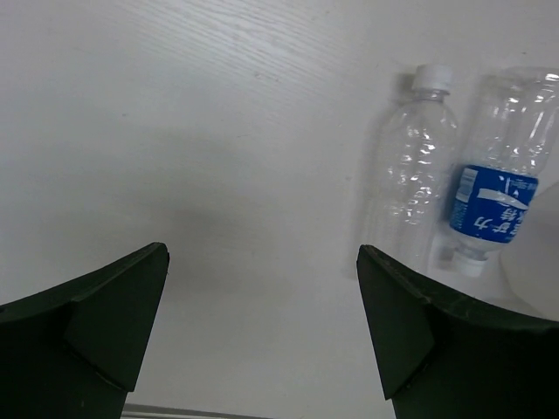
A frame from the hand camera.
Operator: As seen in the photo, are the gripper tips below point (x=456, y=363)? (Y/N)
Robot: N
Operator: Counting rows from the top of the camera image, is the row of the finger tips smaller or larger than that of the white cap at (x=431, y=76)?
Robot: larger
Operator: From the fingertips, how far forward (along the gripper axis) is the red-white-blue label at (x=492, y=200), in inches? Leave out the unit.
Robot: 5
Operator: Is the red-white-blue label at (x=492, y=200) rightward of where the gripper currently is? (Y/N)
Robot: Y
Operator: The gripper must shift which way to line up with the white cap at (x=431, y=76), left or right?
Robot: right
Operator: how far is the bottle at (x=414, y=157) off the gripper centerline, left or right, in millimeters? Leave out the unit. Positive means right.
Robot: 149
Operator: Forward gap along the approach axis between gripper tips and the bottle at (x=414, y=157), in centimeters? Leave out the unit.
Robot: 19
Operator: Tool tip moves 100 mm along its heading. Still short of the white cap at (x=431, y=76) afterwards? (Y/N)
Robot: Y
